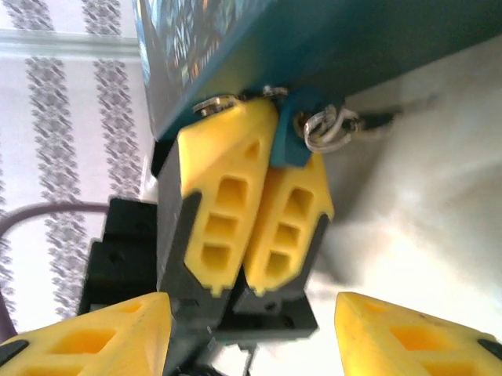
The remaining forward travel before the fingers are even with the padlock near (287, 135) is 1.8 cm.
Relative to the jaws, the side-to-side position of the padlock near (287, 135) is 1.0 cm to the right.
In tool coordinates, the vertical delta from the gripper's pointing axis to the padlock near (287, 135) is 4.8 cm up.
